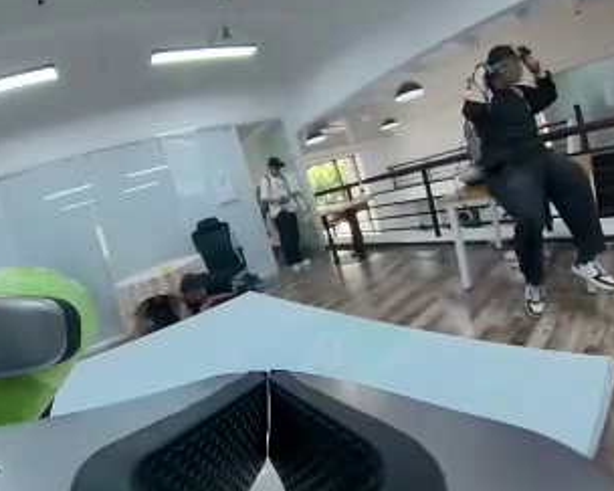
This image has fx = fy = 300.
In this picture, how far from the camera is the spot at (360, 13)?
A: 9.1 feet B: 19.2 feet C: 4.3 feet
A
In this picture, how far from the camera is the spot at (130, 81)?
A: 21.6 feet B: 9.8 feet
B
In this picture, how far from the camera is the spot at (435, 304)?
A: 6.9 feet B: 15.0 feet
A
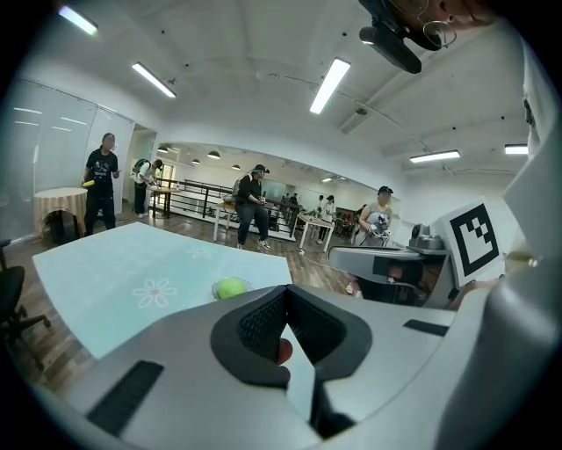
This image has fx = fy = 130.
In this picture, how far from the camera is the spot at (279, 244)?
A: 5.3 feet B: 36.4 feet C: 10.0 feet D: 19.1 feet
C
In this picture, how far from the camera is the spot at (316, 251)?
A: 17.7 feet B: 10.4 feet
B
In this picture, how far from the camera is the spot at (188, 119)?
A: 8.0 feet B: 14.2 feet
A
